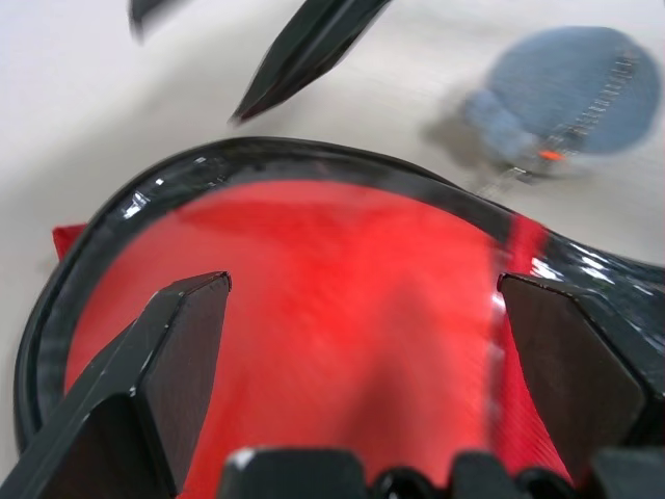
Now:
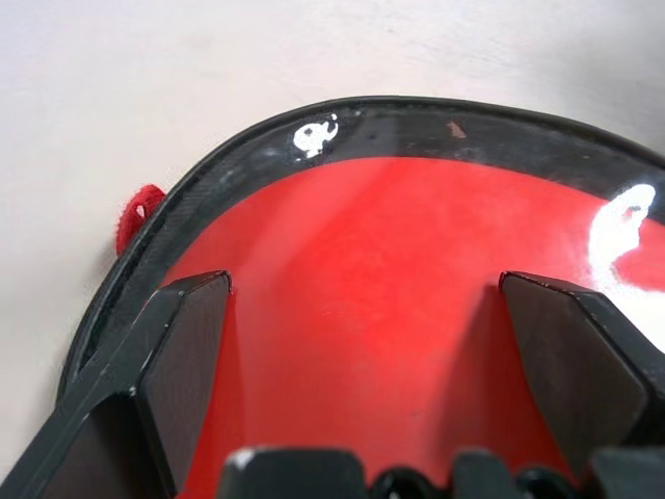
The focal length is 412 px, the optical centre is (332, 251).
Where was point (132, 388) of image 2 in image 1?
on the gripper
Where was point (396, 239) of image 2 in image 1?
[351, 242]
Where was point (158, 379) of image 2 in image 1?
on the gripper
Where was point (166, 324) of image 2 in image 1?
on the gripper
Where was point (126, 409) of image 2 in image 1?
on the gripper
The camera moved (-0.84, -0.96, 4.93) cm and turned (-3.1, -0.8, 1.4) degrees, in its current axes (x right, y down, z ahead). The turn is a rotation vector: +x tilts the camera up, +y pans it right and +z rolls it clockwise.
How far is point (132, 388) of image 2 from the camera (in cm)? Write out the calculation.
In image 1: it moves with the camera, so can't triangulate
Depth by eye ≈ 5.7 cm
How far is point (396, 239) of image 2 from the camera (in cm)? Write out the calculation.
In image 1: (351, 242)
Lens distortion: small
Without the rotation = (351, 242) rotated by (3.1, 0.8, -1.4) degrees = (356, 219)
Shift in x = 356 - 396 = -40 px
Pixels from centre = 356 - 332 = 24 px
Depth = (focal length · move right - pixels from centre · move ahead) / shift = (412 · (-0.84) - 24 · 4.93) / (-40) = (-346.08 - 118.32) / (-40) = -464.4 / (-40) = 11.6 cm
